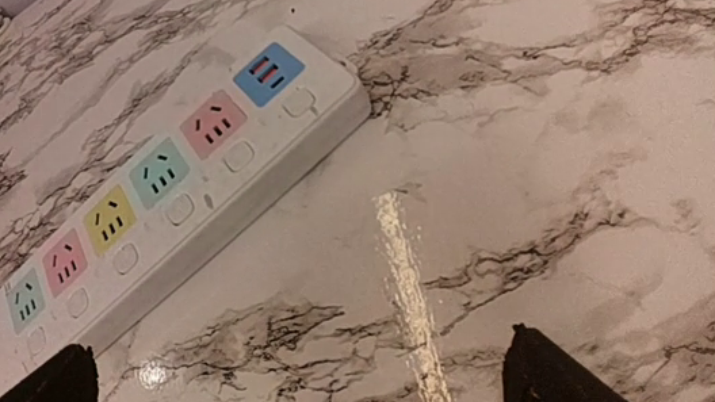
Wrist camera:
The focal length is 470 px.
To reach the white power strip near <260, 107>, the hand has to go left.
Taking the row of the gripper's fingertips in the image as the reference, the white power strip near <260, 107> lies above it.
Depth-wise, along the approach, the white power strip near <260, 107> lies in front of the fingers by 17.1 cm.
